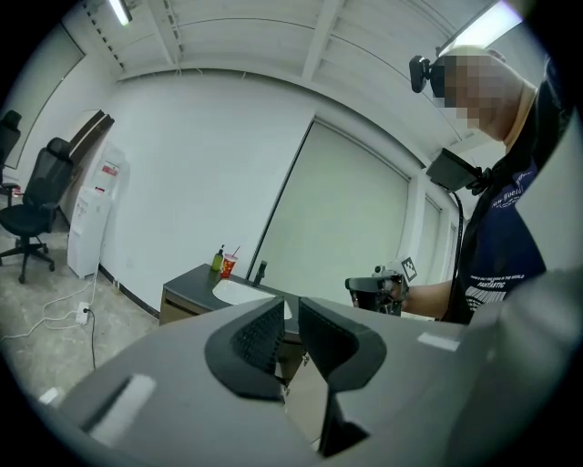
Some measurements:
**Question:** Camera distance of the spot at (389,122), in m?
**Answer:** 1.06 metres

**Question:** distance camera the spot at (320,168)
[m]
**Answer:** 1.28 metres

**Question:** What is the depth value of the spot at (298,197), in m?
**Answer:** 1.23 metres

**Question:** Which object, the spot at (230,276) or the spot at (305,208), has more distance to the camera?
**Answer:** the spot at (305,208)

**Question:** Less than 3 metres between the lens and the spot at (373,205)?
**Answer:** yes

